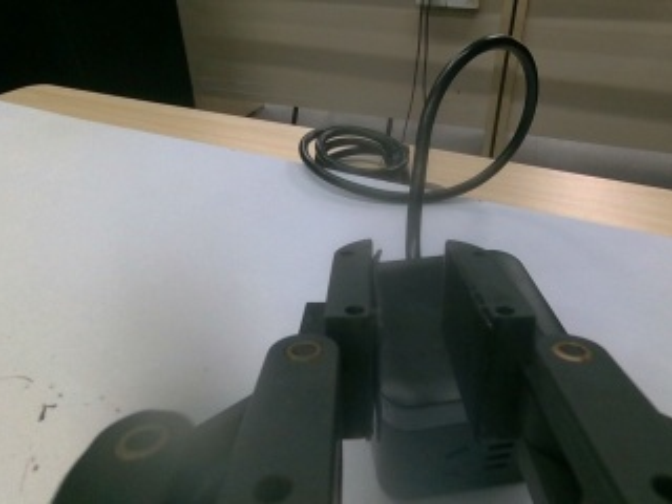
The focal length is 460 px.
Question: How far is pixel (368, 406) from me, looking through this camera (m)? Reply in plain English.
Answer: Looking through the camera, pixel (368, 406) is about 0.085 metres away.

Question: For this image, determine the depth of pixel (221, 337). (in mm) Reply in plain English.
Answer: In camera coordinates, pixel (221, 337) has a depth of 215 millimetres.

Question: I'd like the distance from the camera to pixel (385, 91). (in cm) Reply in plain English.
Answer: Relative to the camera, pixel (385, 91) sits at a depth of 139.8 centimetres.

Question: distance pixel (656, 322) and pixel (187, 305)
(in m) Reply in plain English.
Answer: From pixel (656, 322) to pixel (187, 305) it is 0.227 metres.

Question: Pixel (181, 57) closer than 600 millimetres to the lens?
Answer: no

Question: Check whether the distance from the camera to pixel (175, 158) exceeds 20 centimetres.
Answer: yes

